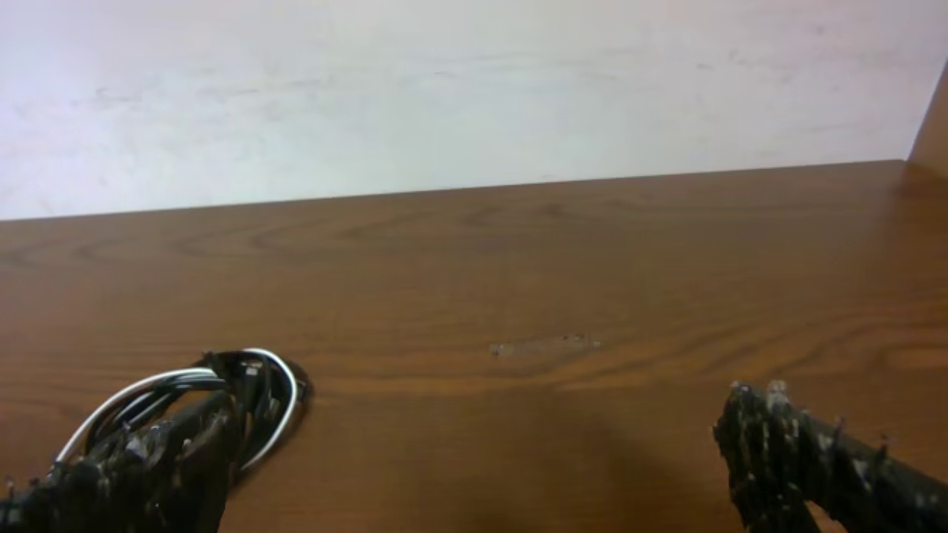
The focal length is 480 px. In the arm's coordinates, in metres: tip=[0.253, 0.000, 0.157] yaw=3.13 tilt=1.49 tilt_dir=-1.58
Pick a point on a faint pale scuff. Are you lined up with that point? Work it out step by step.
Faint pale scuff: pixel (547, 345)
Spot straight below the gripper: below the picture
Gap right in the picture ≈ 0.043 m
Gap up in the picture ≈ 0.218 m
Picture right, in the arm's axes = (cos(yaw), sin(yaw)) = (cos(3.13), sin(3.13)) = (-1.000, 0.012)
Picture up, in the arm's axes = (-sin(yaw), cos(yaw)) = (-0.012, -1.000)
Move = gap right * picture right + gap up * picture up = 0.043 * (-1.000, 0.012) + 0.218 * (-0.012, -1.000) = (-0.046, -0.217) m
Goal = tip + move = (0.253, 0.000) + (-0.046, -0.217) = (0.207, -0.217) m
Distance to move = sqrt((-0.046)^2 + (-0.217)^2) = 0.222 m
Lined up (within 0.02 m)? 0.222 >= 0.02, so no
